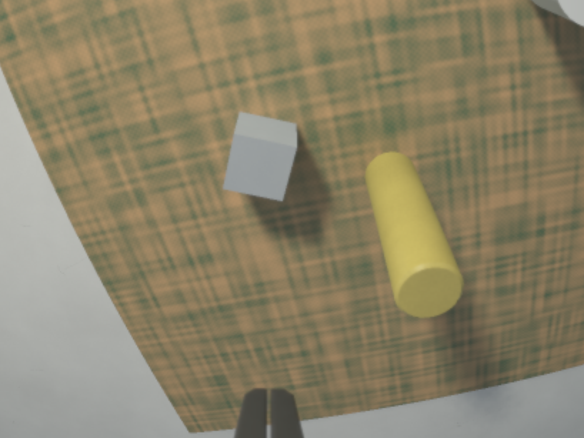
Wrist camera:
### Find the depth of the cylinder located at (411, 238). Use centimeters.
15.3 centimeters

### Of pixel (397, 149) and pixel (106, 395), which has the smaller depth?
pixel (397, 149)

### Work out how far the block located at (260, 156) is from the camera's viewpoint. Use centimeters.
18.2 centimeters

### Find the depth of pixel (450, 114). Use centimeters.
19.6 centimeters

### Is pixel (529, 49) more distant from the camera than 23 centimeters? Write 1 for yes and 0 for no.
0

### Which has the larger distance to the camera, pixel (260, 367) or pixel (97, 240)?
pixel (260, 367)

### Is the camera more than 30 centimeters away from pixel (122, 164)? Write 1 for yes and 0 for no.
0

